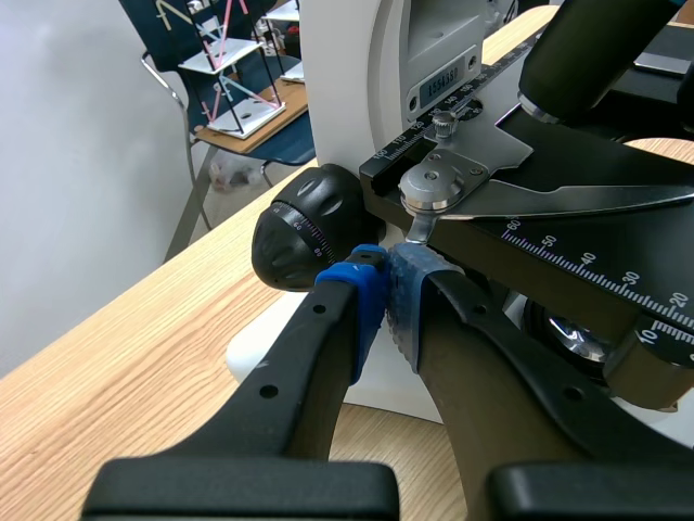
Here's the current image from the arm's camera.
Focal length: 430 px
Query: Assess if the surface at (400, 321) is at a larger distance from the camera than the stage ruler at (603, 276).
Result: Yes
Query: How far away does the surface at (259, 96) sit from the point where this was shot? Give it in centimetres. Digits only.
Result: 118.2
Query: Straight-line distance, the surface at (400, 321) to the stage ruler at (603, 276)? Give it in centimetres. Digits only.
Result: 5.3
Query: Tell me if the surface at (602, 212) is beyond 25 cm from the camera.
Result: No
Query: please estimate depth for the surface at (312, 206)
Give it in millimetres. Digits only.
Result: 186
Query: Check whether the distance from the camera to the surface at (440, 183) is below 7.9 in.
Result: Yes
